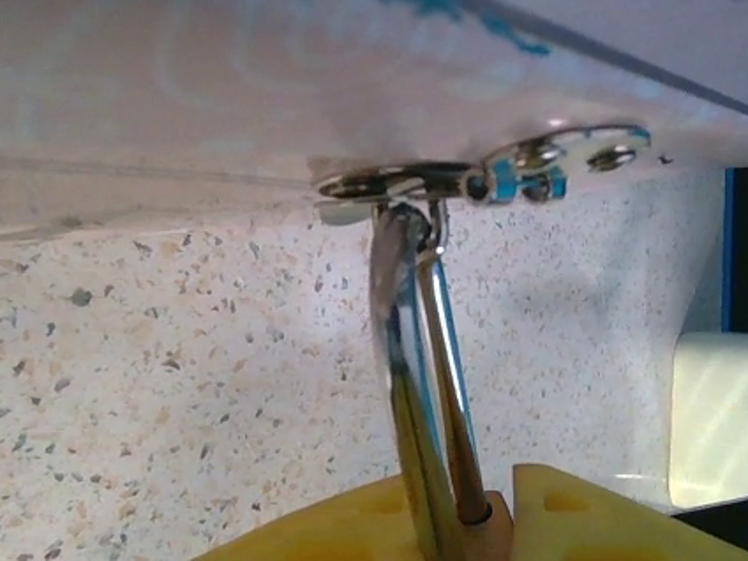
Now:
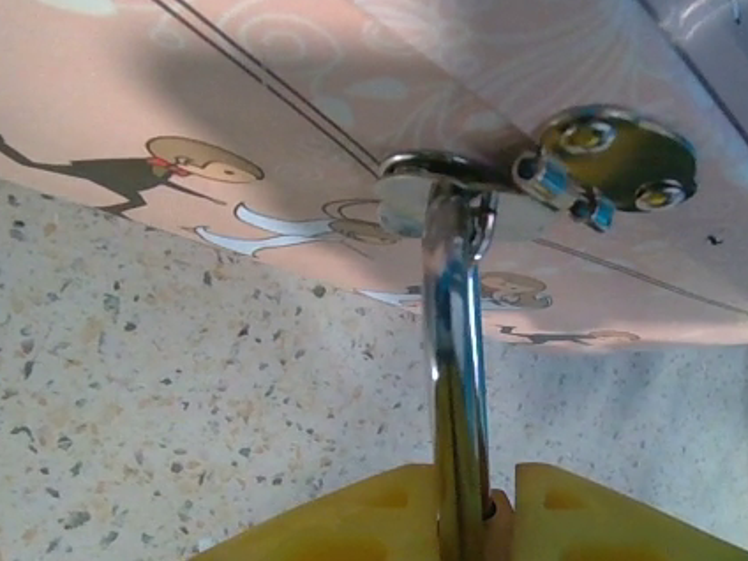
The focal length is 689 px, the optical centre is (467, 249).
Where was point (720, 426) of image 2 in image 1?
[625, 355]
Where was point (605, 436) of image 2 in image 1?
[501, 394]
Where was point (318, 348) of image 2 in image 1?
[93, 371]
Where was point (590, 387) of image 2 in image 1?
[476, 344]
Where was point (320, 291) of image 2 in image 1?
[83, 299]
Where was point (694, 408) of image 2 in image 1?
[596, 343]
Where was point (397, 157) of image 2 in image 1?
moved
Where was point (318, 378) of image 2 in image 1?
[100, 409]
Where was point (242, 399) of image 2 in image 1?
out of view
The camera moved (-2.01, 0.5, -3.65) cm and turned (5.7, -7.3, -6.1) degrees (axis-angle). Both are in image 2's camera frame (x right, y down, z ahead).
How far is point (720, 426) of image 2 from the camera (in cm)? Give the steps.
Same point in image 1: (625, 355)
Lens distortion: small
Without the rotation = (625, 355) rotated by (-5.7, 7.3, 6.1) degrees = (708, 454)
Disparity in y = 454 - 426 = 28 px
Pixels from centre = 454 - 249 = 205 px
Depth = (focal length * move down - pixels from centre * move ahead) / disparity = (689 * 0.5 - 205 * (-3.65)) / 28 = (344.5 - (-748.25)) / 28 = 1092.75 / 28 = 39.0 cm
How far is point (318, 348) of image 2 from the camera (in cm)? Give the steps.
Same point in image 1: (93, 371)
Lens distortion: small
Without the rotation = (93, 371) rotated by (-5.7, 7.3, 6.1) degrees = (180, 399)
Disparity in x = 180 - 318 = -138 px
Pixels from centre = 180 - 467 = -287 px
Depth = (focal length * move right - pixels from centre * move ahead) / disparity = (689 * (-2.01) - (-287) * (-3.65)) / (-138) = (-1384.89 - 1047.55) / (-138) = -2432.44 / (-138) = 17.6 cm
